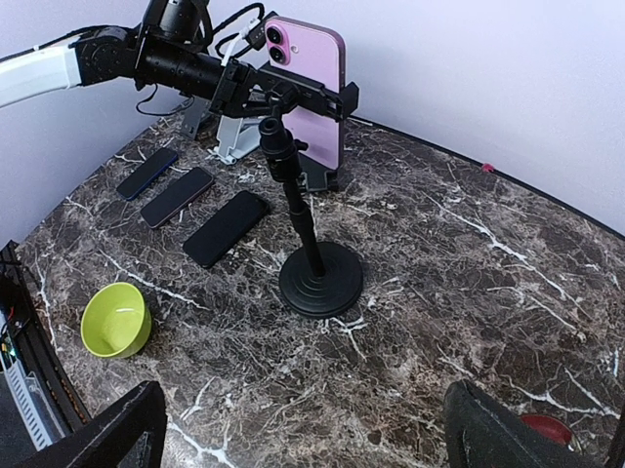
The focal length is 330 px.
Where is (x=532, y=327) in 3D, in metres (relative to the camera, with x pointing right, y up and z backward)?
(0.297, -0.120, -0.352)

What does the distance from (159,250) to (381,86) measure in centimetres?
50.3

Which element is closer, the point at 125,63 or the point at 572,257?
the point at 125,63

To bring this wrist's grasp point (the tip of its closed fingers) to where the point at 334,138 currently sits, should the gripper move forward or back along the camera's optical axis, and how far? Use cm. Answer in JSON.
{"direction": "forward", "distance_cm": 18.7}

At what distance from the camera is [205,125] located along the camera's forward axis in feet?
2.389

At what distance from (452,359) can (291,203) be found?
262 mm

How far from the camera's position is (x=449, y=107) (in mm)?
526

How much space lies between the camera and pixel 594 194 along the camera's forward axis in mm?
420

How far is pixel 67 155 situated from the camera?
2.206ft

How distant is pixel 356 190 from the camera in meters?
0.535

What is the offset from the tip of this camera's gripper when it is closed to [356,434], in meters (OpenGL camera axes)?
(0.058, -0.168, -0.227)

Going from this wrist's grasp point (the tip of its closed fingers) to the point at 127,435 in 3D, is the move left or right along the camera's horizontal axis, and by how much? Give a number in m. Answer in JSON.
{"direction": "left", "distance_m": 0.047}

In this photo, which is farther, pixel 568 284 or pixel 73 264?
pixel 73 264

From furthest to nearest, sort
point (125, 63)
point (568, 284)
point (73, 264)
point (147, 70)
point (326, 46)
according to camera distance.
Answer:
point (73, 264) > point (568, 284) > point (147, 70) > point (125, 63) > point (326, 46)

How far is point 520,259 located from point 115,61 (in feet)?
1.941

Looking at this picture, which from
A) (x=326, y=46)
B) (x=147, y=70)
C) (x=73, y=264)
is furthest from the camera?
(x=73, y=264)

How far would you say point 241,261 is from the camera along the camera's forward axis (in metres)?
0.483

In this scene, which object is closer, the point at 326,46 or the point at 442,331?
the point at 326,46

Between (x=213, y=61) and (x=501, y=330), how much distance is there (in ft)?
1.619

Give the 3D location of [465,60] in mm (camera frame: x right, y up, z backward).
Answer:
(258, 278, -442)

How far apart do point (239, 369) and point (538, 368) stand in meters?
0.375

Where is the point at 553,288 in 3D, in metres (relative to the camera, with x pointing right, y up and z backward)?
(0.351, -0.075, -0.376)

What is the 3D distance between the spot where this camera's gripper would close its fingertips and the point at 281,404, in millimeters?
299

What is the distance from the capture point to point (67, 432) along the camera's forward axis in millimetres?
340

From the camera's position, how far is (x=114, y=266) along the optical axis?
1.688 ft

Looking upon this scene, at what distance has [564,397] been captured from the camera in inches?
11.33

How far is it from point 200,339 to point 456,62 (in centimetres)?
57.1
